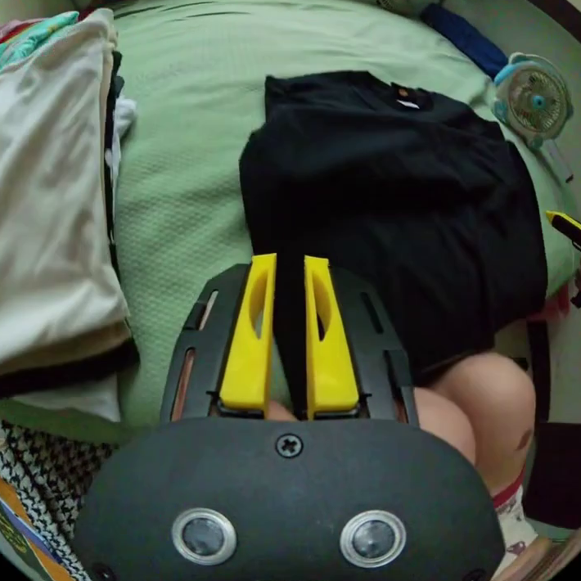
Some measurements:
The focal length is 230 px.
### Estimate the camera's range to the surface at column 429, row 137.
345 mm

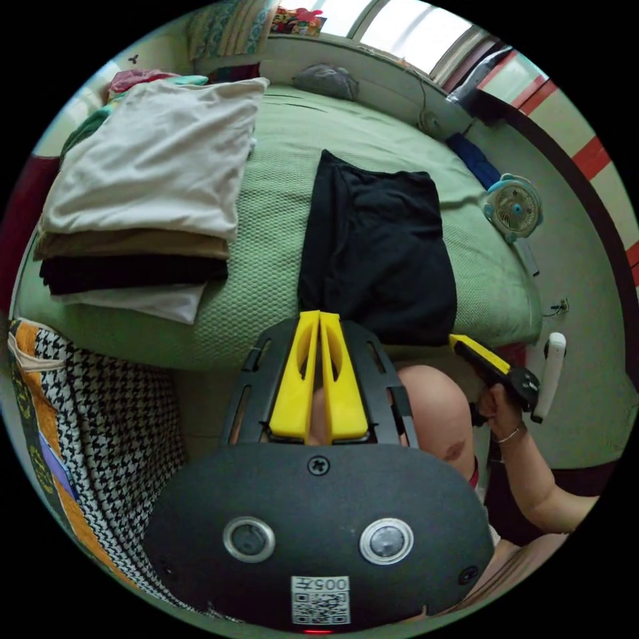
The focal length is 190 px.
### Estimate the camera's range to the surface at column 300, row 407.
71 mm

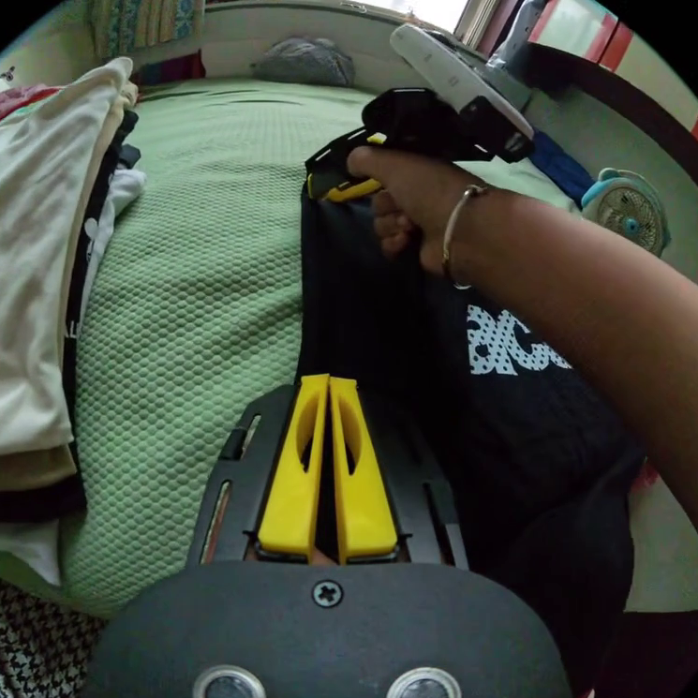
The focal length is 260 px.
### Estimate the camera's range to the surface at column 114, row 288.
210 mm

